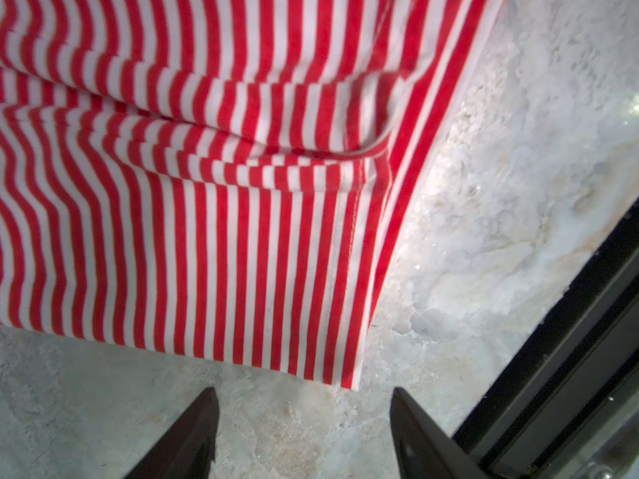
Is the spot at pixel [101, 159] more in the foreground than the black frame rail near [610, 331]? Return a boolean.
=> true
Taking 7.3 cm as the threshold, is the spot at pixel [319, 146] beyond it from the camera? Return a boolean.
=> true
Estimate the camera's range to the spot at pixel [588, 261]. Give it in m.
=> 0.137 m
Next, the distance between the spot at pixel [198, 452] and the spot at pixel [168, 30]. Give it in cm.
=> 13.3 cm
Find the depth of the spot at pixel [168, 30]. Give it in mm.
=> 99 mm
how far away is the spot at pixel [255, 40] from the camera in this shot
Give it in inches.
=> 3.9 in
